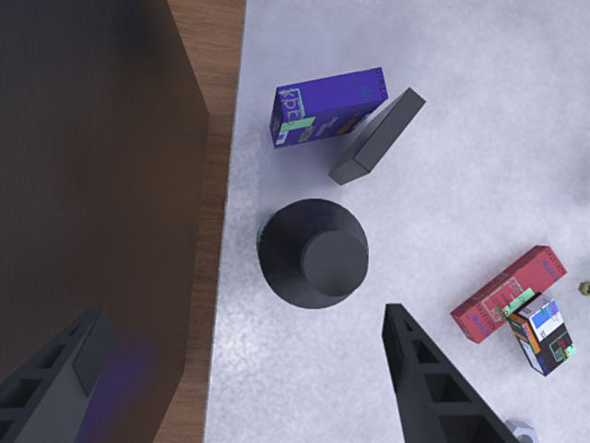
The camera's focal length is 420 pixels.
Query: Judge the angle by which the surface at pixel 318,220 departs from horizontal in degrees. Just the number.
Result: 64
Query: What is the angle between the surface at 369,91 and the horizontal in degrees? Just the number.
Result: 0
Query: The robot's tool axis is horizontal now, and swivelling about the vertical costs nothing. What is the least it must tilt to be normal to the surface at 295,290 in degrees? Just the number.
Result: 26
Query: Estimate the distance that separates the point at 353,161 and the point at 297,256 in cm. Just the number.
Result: 12.2
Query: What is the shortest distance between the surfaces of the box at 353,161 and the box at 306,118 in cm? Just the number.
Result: 0.8
